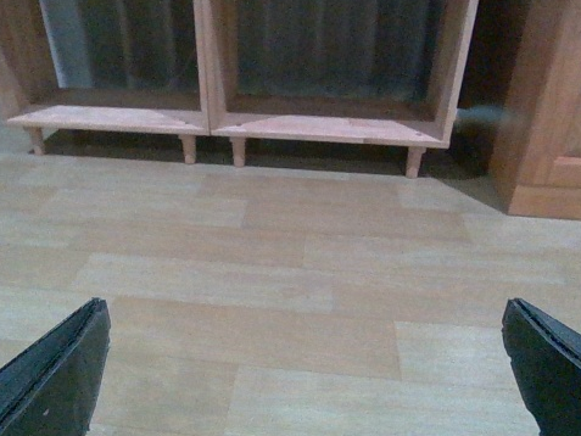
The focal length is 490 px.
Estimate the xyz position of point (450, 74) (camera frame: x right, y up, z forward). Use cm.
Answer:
(37.8, 34.1, 116.5)

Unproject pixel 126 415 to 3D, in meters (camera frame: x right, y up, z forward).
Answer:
(-0.225, -0.271, 0.654)

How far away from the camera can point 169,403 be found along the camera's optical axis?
0.674 metres

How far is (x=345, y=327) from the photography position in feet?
2.668

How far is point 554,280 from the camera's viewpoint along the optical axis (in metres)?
0.913

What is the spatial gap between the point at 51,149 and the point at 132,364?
2.758ft

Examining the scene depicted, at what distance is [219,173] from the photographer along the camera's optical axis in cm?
124.5

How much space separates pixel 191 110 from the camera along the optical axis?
4.529ft

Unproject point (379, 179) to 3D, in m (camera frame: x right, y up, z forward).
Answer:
(0.221, 0.097, 1.229)

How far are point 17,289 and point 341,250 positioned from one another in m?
0.610

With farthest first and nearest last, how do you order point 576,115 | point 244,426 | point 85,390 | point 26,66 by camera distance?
point 26,66, point 576,115, point 244,426, point 85,390

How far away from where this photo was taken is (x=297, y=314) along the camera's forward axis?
0.832 metres

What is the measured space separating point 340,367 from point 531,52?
0.773m

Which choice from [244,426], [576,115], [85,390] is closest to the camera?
[85,390]

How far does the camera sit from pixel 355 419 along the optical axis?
2.196ft

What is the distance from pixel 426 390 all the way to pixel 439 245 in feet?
1.179

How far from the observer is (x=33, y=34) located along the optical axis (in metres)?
1.351

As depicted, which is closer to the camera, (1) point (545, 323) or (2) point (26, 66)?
(1) point (545, 323)

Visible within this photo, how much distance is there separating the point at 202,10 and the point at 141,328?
0.724 meters

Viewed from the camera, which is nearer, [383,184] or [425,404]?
[425,404]

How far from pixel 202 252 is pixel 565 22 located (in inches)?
32.03

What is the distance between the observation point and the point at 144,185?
1170 millimetres

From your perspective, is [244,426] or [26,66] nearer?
[244,426]
